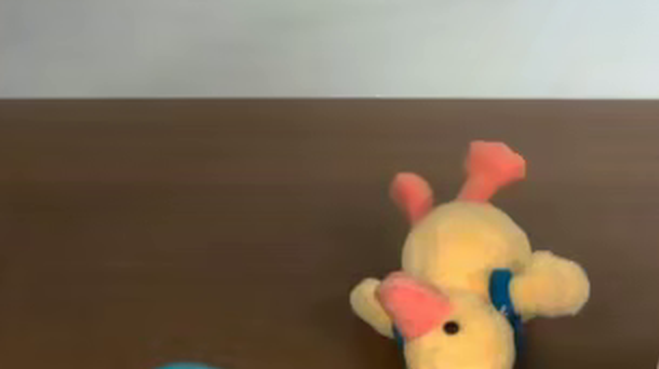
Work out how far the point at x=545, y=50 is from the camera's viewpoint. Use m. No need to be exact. 0.62 m.
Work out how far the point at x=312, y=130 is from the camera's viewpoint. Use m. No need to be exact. 0.57 m.
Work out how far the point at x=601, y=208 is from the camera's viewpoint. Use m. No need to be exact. 0.48 m.
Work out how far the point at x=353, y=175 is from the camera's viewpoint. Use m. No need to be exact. 0.51 m.
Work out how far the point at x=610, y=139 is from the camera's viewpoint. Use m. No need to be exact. 0.58 m.
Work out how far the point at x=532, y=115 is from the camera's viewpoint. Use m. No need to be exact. 0.61 m.
